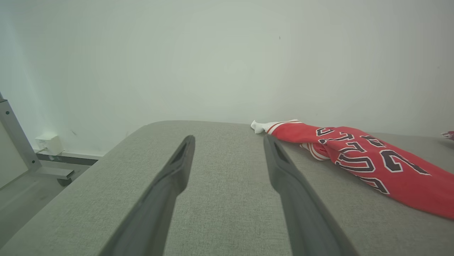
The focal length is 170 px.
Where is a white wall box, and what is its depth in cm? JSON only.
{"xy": [48, 144], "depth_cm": 73.4}
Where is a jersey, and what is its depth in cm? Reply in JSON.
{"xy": [408, 181], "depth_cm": 24.4}
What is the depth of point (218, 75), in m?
0.61
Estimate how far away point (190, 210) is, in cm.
23.7
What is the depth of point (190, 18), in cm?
54.0
